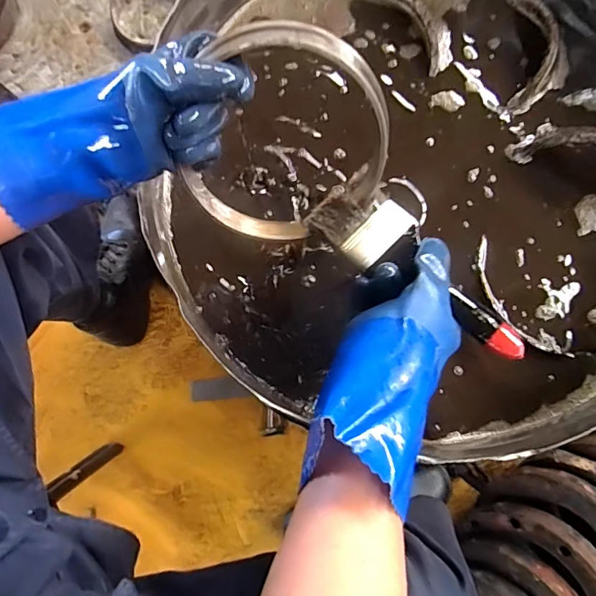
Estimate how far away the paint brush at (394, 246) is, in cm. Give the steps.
Edges: (354, 173), (520, 359)
Actual size parallel to the image plane ~ 21.1 cm
Size in pixels = sqrt((520 - 354)**2 + (359 - 173)**2) = 249 px
Focal length ~ 470 px
Distance from the camera = focal length * actual size / size in pixels = 470 * 21.1 / 249 = 39.8 cm
